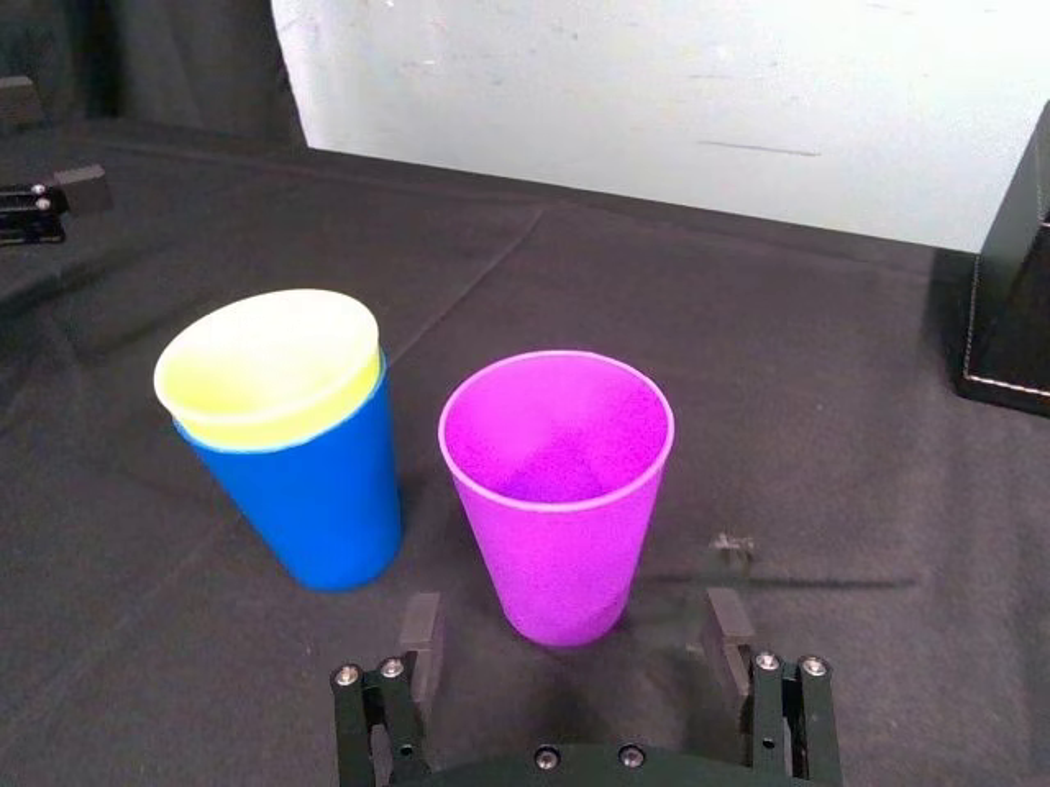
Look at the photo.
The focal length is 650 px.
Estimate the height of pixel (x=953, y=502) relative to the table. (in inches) About 0.0 inches
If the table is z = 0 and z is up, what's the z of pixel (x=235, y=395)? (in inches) About 2.8 inches
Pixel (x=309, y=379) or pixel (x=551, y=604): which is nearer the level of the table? Pixel (x=551, y=604)
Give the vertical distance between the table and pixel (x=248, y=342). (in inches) About 3.3 inches
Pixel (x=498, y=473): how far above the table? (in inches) About 1.7 inches
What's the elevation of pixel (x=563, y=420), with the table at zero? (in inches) About 2.3 inches
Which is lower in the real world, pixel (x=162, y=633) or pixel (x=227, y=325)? Pixel (x=162, y=633)
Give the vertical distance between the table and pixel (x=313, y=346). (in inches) About 3.1 inches
